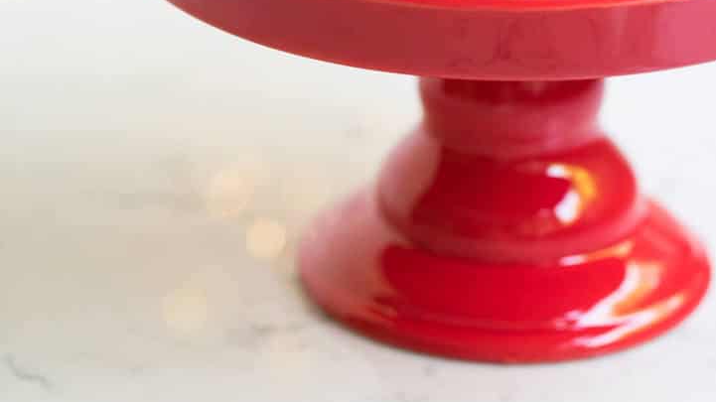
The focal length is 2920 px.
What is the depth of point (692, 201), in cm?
78.6
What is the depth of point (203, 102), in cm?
82.8
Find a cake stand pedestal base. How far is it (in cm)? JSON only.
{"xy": [505, 235], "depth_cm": 72.8}
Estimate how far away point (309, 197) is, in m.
0.781
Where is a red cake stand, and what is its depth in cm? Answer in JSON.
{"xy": [512, 87], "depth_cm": 72.3}
